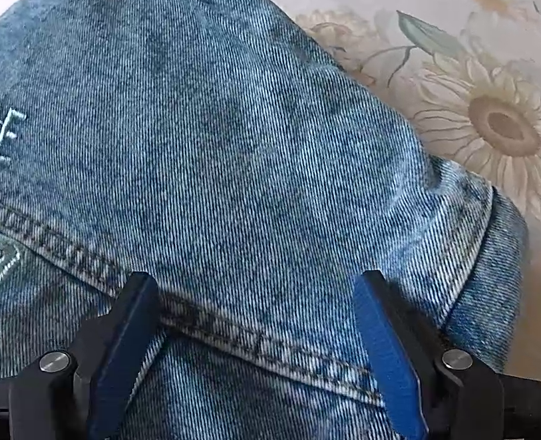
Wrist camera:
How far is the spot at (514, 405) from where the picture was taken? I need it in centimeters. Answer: 6.8 centimeters
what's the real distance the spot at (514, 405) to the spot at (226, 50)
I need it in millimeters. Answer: 136 millimeters
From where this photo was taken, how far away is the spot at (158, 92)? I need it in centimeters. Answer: 12.8 centimeters
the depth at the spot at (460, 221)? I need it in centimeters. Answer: 11.4 centimeters
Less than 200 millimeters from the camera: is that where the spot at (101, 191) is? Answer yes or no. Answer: yes
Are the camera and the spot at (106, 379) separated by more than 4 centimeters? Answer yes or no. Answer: yes
